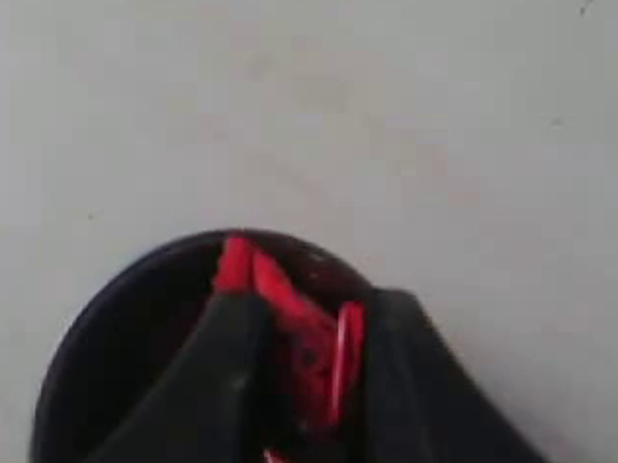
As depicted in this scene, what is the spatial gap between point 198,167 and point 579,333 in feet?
0.34

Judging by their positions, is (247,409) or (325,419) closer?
(247,409)

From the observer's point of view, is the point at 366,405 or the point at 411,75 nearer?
the point at 366,405

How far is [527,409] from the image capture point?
0.24m

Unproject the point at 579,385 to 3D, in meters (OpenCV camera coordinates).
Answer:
(0.066, 0.037, 0.243)

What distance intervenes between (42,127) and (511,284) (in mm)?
126

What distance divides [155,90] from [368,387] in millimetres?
159

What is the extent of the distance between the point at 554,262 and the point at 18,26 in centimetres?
15.2

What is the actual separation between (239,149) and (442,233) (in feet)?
0.18

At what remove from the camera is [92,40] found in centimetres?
25.1

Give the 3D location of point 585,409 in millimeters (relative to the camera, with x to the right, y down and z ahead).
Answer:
(67, 43, 242)

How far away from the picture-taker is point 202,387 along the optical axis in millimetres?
93

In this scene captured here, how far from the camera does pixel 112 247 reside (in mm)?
241

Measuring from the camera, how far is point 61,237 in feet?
0.79

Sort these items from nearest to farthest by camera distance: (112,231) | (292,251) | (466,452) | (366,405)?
(466,452), (366,405), (292,251), (112,231)

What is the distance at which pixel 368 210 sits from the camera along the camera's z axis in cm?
24.8

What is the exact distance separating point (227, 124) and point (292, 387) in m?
0.14

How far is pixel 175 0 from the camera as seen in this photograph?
25.5 cm

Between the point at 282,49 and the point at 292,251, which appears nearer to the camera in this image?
the point at 292,251

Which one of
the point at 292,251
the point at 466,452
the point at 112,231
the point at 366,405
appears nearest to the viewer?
the point at 466,452

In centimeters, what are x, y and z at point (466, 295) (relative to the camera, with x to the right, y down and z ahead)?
(3.9, 1.6, 24.5)

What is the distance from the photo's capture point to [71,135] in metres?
0.25

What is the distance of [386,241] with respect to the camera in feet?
0.81
